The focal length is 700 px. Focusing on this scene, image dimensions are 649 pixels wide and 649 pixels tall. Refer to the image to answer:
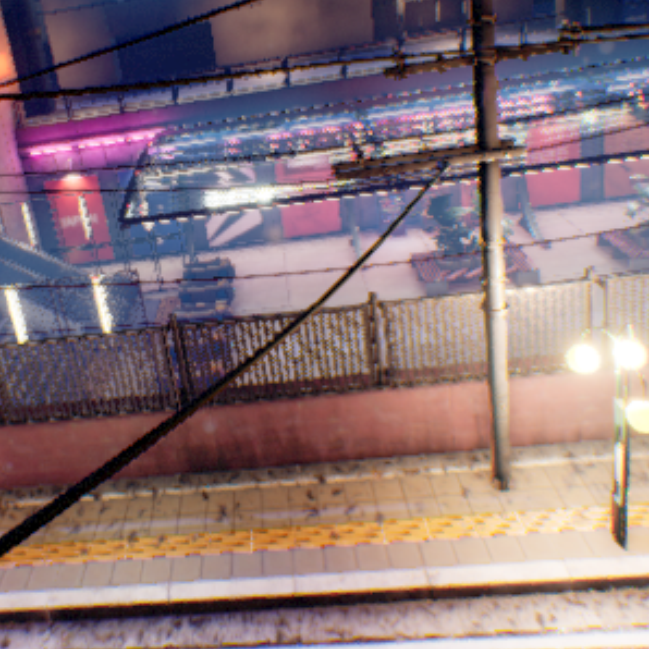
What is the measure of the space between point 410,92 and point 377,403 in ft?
77.1

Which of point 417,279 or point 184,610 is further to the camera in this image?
point 417,279

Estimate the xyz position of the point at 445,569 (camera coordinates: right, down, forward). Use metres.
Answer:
(1.14, 2.47, 8.30)

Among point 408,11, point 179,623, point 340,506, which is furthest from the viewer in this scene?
point 408,11

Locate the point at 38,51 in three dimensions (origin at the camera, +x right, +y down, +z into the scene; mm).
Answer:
(-16400, -15661, 35928)

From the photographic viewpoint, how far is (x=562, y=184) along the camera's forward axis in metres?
32.8

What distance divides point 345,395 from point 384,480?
1.13 metres

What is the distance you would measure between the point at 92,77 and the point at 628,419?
159 feet

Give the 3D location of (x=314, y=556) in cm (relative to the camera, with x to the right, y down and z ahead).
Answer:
(-22, 250, 849)

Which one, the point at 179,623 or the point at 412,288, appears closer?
the point at 179,623

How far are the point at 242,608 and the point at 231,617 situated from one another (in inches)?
5.8

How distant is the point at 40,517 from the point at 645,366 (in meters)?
8.94

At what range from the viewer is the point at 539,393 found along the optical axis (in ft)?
31.3

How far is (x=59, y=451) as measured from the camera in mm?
9389

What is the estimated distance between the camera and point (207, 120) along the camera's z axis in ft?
97.4

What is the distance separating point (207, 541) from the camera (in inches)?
343

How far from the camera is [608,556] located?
8410 mm

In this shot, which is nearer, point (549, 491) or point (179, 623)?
point (179, 623)

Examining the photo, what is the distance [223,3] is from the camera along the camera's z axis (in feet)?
151

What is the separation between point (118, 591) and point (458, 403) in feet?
15.2

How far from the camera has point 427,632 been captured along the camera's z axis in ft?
25.9

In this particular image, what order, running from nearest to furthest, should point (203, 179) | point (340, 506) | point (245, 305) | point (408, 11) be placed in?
1. point (340, 506)
2. point (245, 305)
3. point (203, 179)
4. point (408, 11)

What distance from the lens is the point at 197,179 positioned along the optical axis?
101ft
